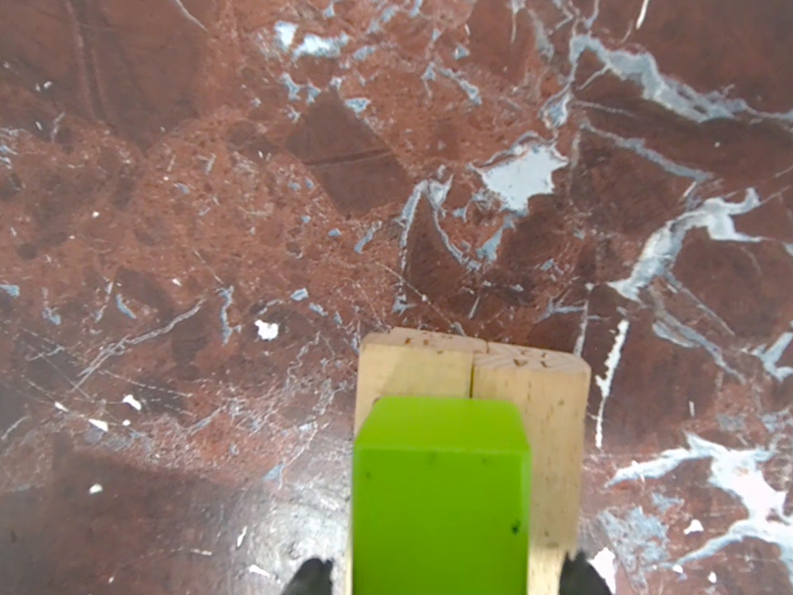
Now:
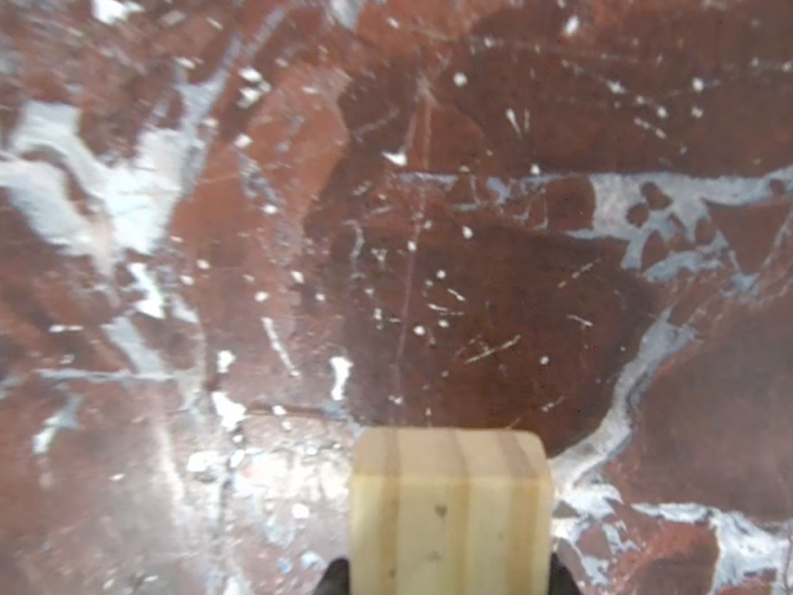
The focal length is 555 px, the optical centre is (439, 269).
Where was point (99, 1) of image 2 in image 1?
out of view
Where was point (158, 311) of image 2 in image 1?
out of view
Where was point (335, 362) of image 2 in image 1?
out of view
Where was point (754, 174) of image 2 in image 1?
out of view
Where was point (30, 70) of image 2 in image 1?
out of view
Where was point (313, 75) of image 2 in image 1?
out of view
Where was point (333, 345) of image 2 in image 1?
out of view
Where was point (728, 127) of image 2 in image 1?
out of view
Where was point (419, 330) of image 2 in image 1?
out of view
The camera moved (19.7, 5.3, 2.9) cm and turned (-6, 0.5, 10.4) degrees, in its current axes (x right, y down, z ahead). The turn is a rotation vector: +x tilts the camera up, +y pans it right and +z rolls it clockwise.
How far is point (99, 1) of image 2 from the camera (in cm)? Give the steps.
In image 1: out of view, so can't triangulate
Estimated depth ≈ 11.9 cm
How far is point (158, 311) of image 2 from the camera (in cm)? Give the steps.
In image 1: out of view, so can't triangulate
Estimated depth ≈ 13.0 cm
